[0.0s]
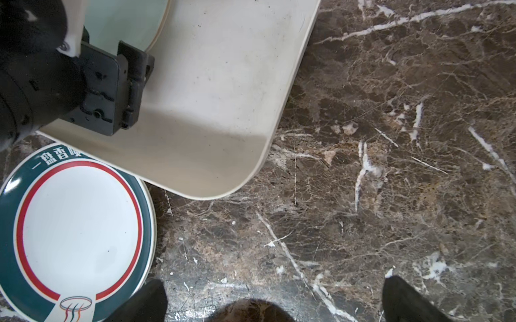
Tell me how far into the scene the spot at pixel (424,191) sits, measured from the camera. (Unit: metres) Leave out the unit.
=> 0.222
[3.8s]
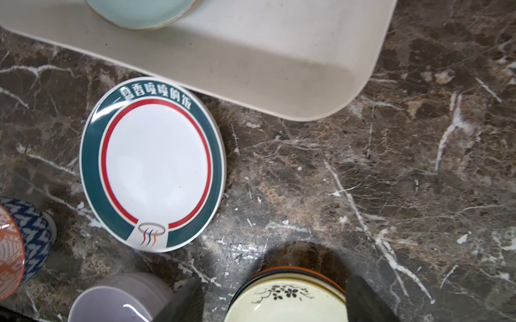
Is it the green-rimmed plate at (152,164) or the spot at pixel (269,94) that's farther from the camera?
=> green-rimmed plate at (152,164)
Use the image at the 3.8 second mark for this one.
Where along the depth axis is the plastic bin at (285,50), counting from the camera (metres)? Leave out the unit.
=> 0.232
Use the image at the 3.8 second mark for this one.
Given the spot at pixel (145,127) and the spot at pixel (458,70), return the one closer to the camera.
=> spot at pixel (458,70)
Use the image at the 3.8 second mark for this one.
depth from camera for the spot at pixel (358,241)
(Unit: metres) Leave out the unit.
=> 0.229
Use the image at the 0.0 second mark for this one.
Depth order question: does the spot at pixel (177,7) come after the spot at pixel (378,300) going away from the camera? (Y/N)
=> Y
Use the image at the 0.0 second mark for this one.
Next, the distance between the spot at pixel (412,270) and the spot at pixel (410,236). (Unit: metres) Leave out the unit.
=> 0.032
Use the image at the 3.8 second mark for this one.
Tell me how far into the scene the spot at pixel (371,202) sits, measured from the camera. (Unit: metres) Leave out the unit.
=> 0.223
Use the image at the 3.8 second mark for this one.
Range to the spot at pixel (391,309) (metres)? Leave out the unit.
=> 0.224
